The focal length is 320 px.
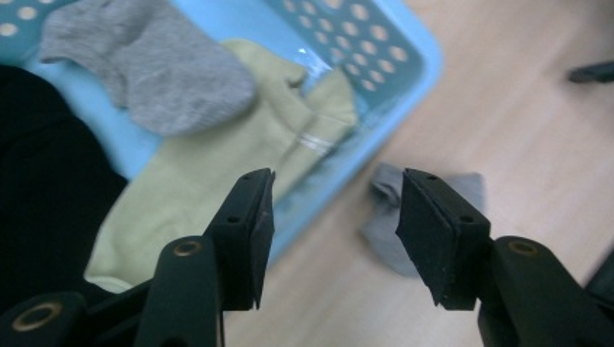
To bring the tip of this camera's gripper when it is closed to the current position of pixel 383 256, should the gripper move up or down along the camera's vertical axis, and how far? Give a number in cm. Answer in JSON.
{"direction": "down", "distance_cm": 4.8}

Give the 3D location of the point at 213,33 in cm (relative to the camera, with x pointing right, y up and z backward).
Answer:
(-6.6, 9.8, -22.0)

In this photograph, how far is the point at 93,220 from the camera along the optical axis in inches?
7.81

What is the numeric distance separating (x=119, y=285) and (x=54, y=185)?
0.244 ft

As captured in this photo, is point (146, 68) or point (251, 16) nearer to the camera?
point (146, 68)

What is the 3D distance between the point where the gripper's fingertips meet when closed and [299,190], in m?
0.09

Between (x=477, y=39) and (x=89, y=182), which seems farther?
(x=477, y=39)

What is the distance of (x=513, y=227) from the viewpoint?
0.25m

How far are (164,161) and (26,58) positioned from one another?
11.0cm

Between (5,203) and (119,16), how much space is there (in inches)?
5.23

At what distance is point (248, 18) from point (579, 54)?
271 millimetres

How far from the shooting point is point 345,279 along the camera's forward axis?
22.8cm

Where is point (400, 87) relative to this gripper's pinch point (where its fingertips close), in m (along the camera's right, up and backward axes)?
(0.044, 0.057, -0.068)

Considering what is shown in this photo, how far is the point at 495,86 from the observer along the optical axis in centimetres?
24.9

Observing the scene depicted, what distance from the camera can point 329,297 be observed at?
22.6 cm

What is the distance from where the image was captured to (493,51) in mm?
249

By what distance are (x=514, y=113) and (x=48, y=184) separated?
334 millimetres

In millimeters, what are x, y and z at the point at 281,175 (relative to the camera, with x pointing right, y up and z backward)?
(-17, -1, -204)

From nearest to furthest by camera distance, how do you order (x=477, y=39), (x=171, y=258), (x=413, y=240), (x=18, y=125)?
(x=171, y=258), (x=413, y=240), (x=18, y=125), (x=477, y=39)

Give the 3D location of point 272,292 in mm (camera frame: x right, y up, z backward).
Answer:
(-24, -84, -221)

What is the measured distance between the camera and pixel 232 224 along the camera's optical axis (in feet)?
0.23

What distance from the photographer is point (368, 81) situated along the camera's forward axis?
0.21 meters

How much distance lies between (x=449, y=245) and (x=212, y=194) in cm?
16.6

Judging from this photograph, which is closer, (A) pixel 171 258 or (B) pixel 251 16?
(A) pixel 171 258

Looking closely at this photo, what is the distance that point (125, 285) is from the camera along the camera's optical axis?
0.595 feet

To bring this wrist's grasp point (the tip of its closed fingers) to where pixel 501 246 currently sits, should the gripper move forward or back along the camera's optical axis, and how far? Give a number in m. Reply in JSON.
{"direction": "back", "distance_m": 0.046}

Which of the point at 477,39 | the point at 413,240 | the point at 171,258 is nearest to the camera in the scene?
the point at 171,258
